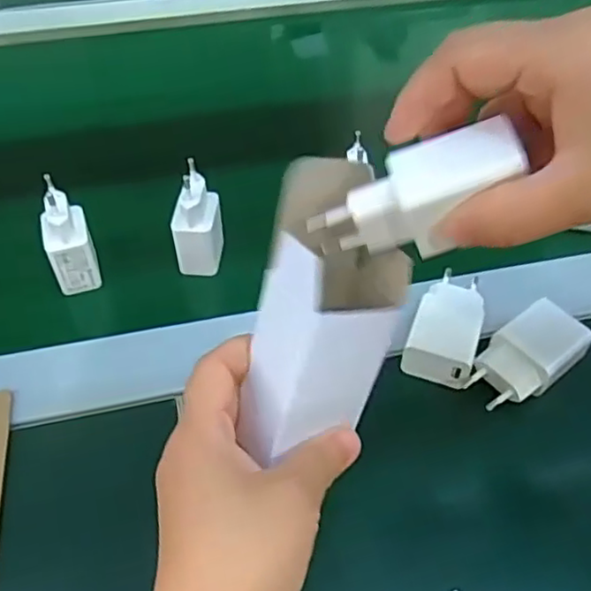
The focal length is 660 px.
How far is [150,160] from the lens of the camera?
857 mm

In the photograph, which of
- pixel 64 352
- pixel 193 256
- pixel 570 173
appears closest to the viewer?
pixel 570 173

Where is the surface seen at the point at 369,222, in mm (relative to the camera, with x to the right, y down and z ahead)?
(28, -27, 244)

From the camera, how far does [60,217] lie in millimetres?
414

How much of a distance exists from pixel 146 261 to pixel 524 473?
343 millimetres

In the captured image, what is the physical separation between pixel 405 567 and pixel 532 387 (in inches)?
10.23

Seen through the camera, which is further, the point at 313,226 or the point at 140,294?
the point at 140,294

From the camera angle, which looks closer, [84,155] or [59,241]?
[59,241]

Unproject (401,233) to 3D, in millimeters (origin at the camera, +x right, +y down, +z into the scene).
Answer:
(40, -23, 246)

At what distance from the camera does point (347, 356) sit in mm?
269

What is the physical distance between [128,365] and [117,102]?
52.4 cm

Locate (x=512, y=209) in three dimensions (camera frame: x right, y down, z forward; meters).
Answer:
(0.072, -0.029, 0.218)

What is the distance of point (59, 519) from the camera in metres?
0.34

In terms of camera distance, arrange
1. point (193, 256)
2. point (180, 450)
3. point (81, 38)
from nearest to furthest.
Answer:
1. point (180, 450)
2. point (193, 256)
3. point (81, 38)

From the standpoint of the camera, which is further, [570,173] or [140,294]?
[140,294]

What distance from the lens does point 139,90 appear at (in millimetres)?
826

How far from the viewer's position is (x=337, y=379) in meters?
0.27

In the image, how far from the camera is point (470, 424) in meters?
0.57

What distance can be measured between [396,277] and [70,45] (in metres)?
0.67

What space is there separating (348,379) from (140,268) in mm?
236

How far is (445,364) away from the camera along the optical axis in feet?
1.25

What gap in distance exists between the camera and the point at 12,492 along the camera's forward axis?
348 millimetres

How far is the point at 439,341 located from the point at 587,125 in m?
0.20
